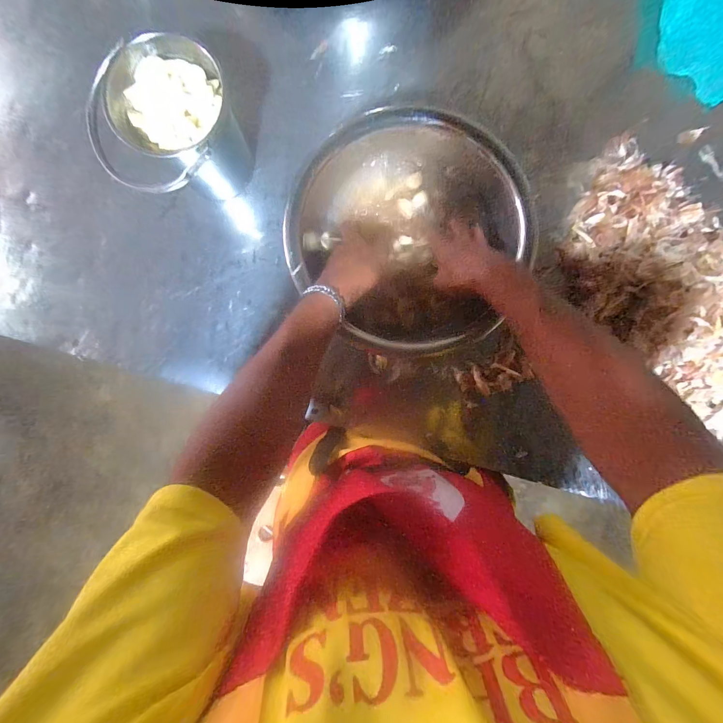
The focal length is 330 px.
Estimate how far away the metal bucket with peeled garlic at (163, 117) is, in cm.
42.6
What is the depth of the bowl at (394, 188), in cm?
43.5
